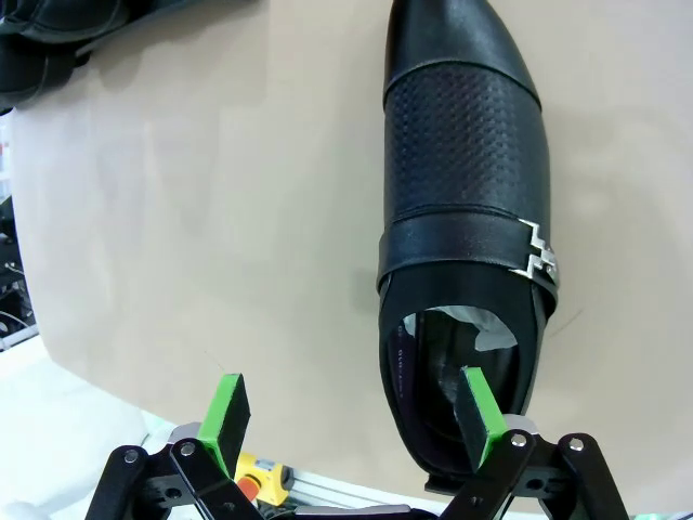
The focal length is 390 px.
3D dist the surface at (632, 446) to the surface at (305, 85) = 353 mm.
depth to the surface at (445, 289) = 146 mm.
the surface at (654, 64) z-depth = 155 mm.
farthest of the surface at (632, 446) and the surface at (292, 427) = The surface at (292, 427).
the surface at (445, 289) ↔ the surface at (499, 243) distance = 28 mm.
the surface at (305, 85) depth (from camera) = 238 mm.
